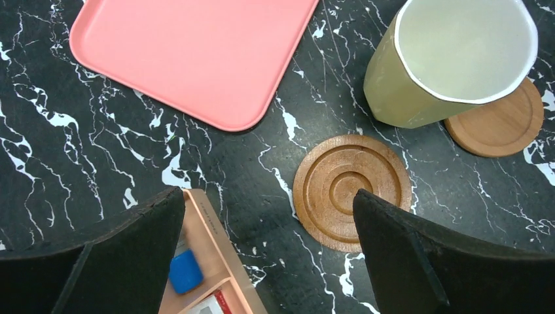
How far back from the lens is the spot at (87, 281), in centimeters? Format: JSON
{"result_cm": 7.0}
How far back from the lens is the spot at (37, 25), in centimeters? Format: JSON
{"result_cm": 30.5}
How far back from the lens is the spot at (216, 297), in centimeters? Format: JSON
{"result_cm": 23.0}
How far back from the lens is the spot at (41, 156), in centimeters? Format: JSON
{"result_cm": 29.1}
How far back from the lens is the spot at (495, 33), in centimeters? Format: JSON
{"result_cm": 17.8}
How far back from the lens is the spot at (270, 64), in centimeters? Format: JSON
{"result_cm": 28.5}
